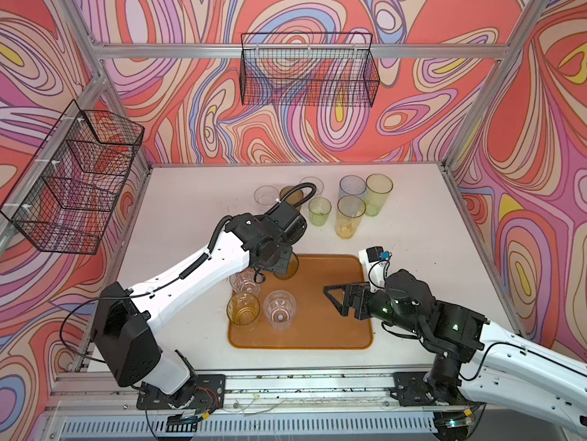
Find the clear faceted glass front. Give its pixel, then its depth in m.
(280, 306), 0.861 m
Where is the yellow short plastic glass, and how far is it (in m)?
(243, 310), 0.872 m
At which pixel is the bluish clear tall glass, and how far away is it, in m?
(351, 184), 1.017 m
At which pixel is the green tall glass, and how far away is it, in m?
(379, 186), 0.988 m
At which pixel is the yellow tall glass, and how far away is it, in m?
(349, 216), 0.909 m
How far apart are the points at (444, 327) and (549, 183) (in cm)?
53.1
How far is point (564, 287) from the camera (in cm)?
75.3
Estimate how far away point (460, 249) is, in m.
1.003
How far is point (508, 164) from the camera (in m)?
0.936
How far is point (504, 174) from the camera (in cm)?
95.4
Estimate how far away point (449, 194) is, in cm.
115.0
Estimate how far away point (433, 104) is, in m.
1.085
